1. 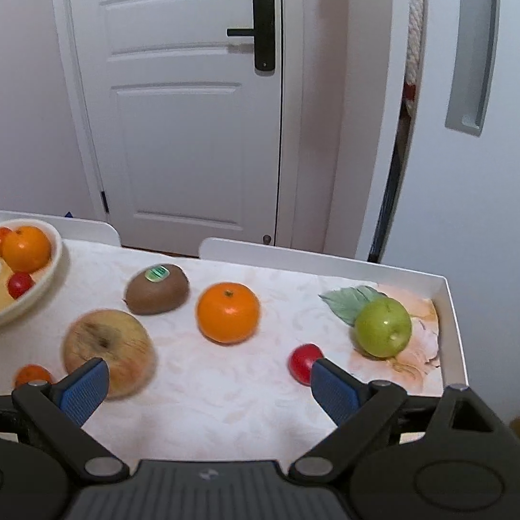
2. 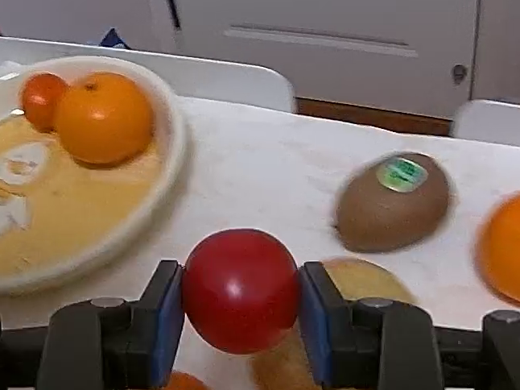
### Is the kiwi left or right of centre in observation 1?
left

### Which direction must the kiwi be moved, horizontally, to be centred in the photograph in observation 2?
left

